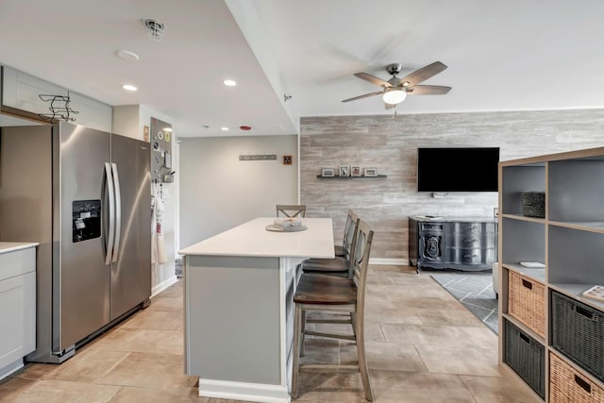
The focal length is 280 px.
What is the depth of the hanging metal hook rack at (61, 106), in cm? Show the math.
Edge pixels: (38, 94), (75, 120)
Actual size: about 41.9 cm
Size in pixels = sqrt((75 - 38)^2 + (120 - 94)^2) = 45 px
Depth = focal length * actual size / size in pixels = 280 * 41.9 / 45 = 260.7 cm
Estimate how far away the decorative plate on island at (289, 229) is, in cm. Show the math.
Edge pixels: (265, 227), (306, 229)
Actual size: about 37.0 cm
Size in pixels = sqrt((306 - 265)^2 + (229 - 227)^2) = 41 px
Depth = focal length * actual size / size in pixels = 280 * 37.0 / 41 = 252.7 cm
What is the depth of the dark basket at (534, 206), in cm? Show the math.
Edge pixels: (533, 191), (533, 217)
Actual size: about 15.7 cm
Size in pixels = 217 - 191 = 26 px
Depth = focal length * actual size / size in pixels = 280 * 15.7 / 26 = 169.1 cm
